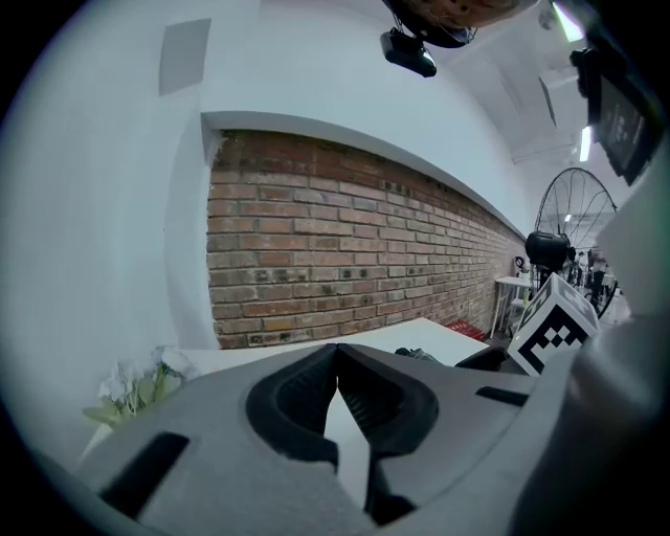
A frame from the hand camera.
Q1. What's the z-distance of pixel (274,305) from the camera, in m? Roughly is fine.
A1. Close to 0.54 m.

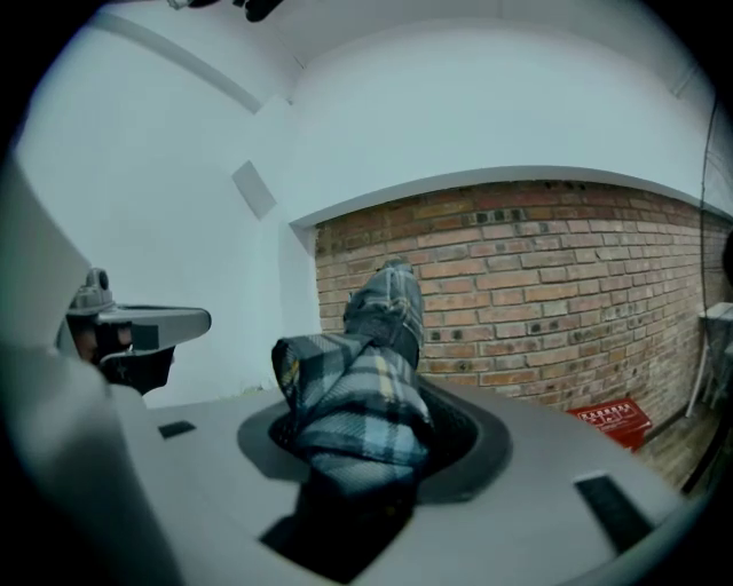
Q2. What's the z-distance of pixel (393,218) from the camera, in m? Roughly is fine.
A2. Close to 0.67 m.

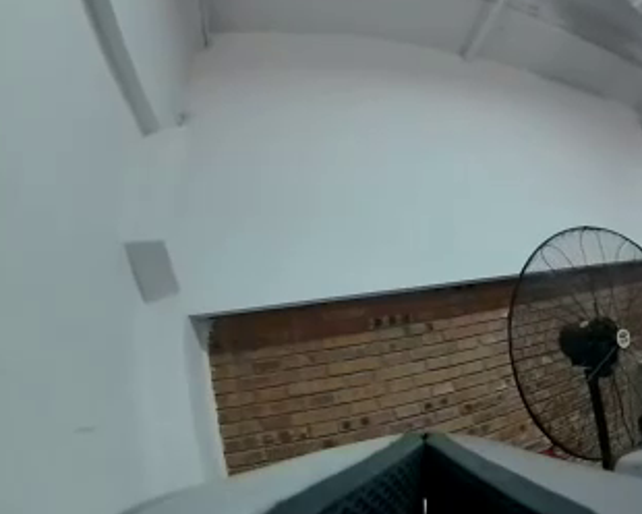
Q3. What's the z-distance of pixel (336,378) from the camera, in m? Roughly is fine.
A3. Close to 1.28 m.

